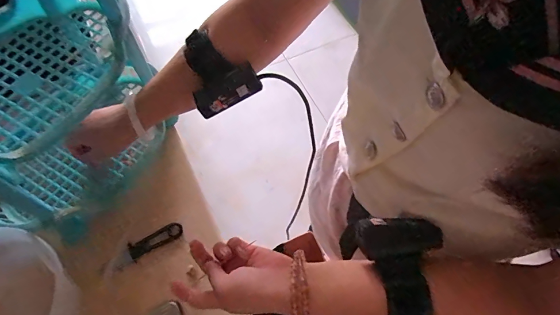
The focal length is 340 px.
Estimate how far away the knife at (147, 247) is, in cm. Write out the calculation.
Opposite edges: (112, 266), (182, 225)
True span across the line of sight ~ 11.0 cm
Span in pixels = sqrt((182 - 112)**2 + (266 - 225)**2) = 81 px
Depth = focal length * true span / span in pixels = 340 * 11.0 / 81 = 46.2 cm
